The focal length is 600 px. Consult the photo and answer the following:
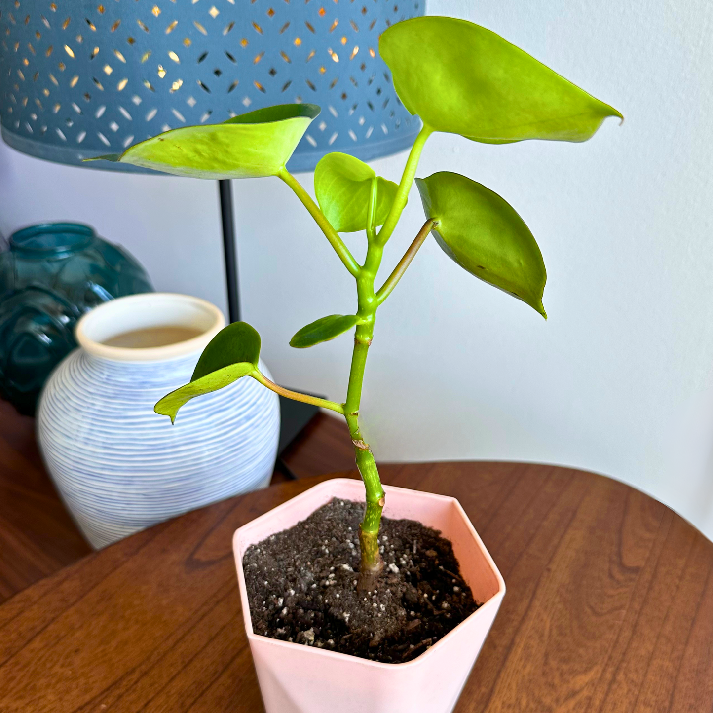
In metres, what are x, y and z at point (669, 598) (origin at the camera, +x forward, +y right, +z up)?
(0.47, 0.24, -0.19)

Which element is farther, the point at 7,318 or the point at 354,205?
the point at 7,318

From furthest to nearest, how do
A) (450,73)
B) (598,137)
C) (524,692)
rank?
(598,137) > (524,692) > (450,73)

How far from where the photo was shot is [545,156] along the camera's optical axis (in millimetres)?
627

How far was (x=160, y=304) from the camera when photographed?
58cm

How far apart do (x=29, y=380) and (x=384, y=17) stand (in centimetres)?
63

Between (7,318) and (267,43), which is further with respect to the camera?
(7,318)

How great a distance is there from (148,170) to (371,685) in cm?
36

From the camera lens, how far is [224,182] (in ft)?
2.05

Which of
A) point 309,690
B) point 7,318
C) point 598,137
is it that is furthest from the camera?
point 7,318

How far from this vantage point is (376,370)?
883 mm

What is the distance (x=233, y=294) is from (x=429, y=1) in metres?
0.38

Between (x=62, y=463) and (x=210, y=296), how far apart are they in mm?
527

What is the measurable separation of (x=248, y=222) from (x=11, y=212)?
66 centimetres

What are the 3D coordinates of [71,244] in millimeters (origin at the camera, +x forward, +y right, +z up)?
(791, -374, 147)

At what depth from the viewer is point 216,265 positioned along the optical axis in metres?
0.96

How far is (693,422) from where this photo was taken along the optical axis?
0.66 m

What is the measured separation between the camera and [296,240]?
0.84 metres

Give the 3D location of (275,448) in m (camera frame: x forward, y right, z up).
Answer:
(0.60, -0.08, -0.09)

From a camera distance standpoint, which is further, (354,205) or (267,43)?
(267,43)

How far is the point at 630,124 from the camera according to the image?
1.88ft

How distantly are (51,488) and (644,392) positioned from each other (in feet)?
2.25

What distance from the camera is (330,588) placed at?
0.36 m
